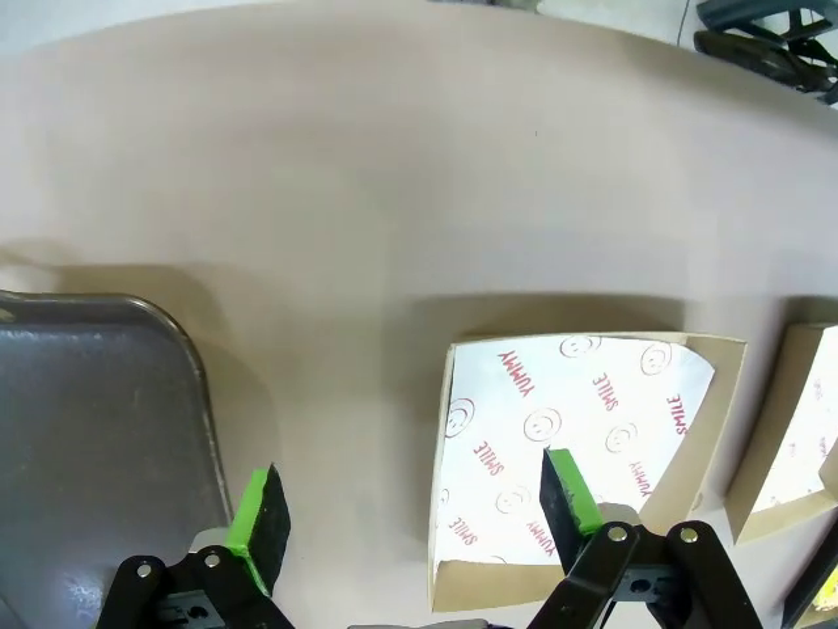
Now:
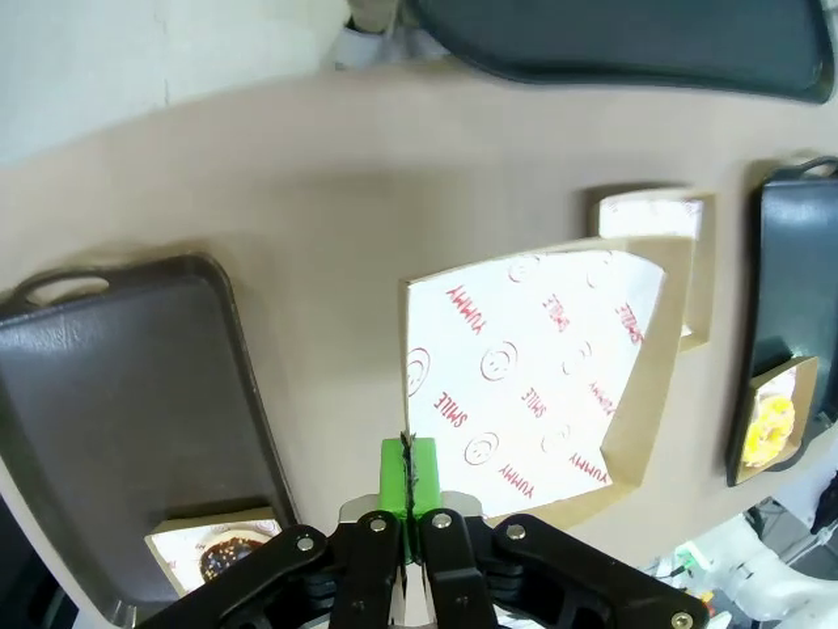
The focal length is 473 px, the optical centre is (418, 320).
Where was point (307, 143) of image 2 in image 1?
[403, 121]
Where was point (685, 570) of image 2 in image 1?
out of view
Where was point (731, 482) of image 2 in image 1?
[786, 626]
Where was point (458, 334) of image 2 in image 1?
moved
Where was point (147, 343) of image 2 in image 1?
[76, 417]
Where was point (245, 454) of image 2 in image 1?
hidden
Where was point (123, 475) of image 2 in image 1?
[51, 560]
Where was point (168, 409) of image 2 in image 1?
[107, 510]
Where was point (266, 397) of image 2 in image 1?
hidden
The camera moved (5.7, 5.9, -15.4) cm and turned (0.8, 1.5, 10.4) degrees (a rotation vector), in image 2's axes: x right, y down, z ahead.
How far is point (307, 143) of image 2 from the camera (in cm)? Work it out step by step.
In image 1: (403, 121)
Lens distortion: too large to triangulate
Depth ~ 31.0 cm
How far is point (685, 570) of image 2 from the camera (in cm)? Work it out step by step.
In image 1: out of view, so can't triangulate
Depth ~ 73.2 cm
